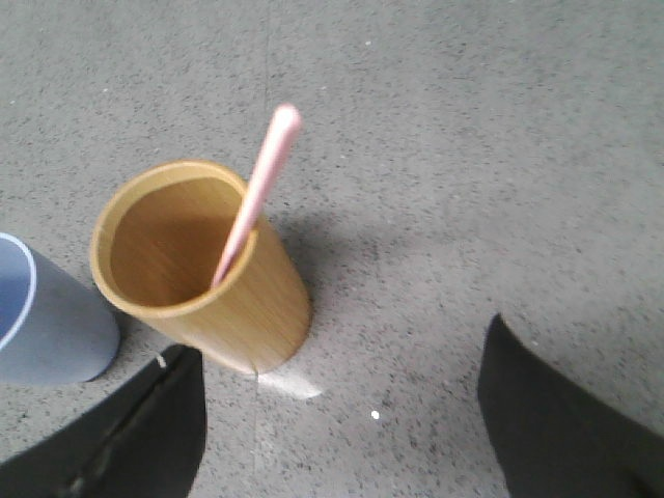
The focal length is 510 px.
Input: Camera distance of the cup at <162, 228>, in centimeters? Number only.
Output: 28.5
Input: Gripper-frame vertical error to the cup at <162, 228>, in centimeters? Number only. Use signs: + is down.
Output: 2.5
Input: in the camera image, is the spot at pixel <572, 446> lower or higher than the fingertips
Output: lower
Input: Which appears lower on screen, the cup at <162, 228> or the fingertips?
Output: the fingertips
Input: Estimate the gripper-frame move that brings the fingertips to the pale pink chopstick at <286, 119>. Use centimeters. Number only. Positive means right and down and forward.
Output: (-1.7, -4.9, 6.7)
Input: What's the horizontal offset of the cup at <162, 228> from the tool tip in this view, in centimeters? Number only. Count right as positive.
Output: -9.7
